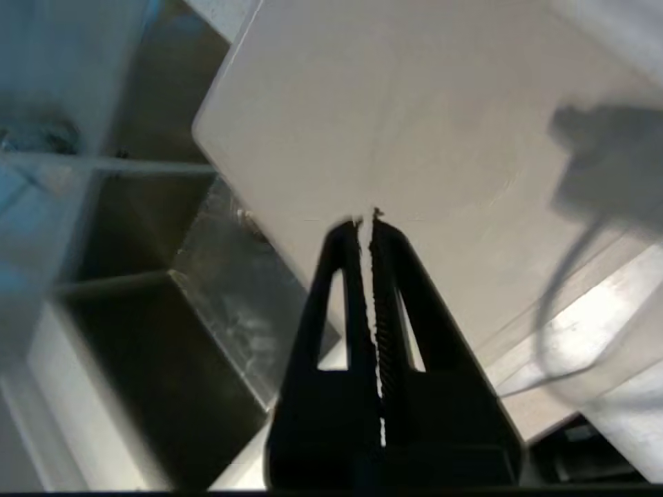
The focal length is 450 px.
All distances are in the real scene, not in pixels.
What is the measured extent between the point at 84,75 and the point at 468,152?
50.2cm

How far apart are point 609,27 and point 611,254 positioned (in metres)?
0.12

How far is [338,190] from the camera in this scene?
343 millimetres

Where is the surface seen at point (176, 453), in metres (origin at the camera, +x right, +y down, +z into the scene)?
(-0.233, 0.307, 0.657)

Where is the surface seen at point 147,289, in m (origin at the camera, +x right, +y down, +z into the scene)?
(-0.356, 0.079, 0.850)

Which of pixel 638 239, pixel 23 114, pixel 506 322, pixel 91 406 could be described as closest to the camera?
pixel 638 239

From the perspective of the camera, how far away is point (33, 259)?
28.76 inches

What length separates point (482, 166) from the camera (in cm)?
27.7

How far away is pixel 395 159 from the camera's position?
1.019 feet

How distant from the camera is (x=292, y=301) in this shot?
2.303ft

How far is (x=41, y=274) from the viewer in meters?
0.73

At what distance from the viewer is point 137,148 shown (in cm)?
61.0

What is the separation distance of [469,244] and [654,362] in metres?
0.12

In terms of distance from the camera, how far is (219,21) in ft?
1.30

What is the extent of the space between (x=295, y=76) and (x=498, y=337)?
0.798ft

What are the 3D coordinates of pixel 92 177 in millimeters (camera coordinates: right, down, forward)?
(-333, -99, 609)

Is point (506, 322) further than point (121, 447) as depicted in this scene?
No

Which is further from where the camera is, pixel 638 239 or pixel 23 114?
pixel 23 114

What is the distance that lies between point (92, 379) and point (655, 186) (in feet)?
2.45

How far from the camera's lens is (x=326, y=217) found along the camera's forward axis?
35.3 centimetres

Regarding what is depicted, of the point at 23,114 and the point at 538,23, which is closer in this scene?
the point at 538,23

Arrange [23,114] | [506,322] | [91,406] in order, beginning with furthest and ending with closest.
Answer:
[91,406] → [23,114] → [506,322]

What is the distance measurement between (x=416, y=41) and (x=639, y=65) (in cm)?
12.6
